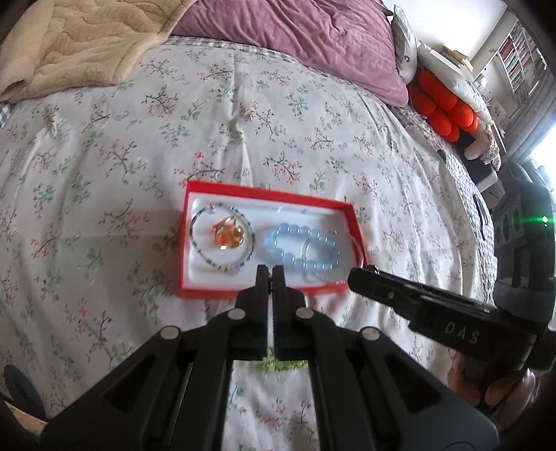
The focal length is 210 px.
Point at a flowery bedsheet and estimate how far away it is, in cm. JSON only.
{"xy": [97, 166], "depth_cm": 19.5}
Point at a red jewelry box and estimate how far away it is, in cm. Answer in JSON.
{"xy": [190, 290], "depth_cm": 13.7}
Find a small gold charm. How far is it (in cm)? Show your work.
Position in the image: (228, 233)
Edges: (220, 221), (236, 247)
Span in the image = √((236 - 220)² + (247 - 221)²) = 31 px
Real span ≈ 2.6 cm
Distance from the camera = focal length × real span / span in the image = 210 × 2.6 / 31 = 17.6 cm
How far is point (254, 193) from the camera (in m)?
0.198
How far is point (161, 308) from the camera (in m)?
0.162
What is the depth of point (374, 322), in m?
0.233
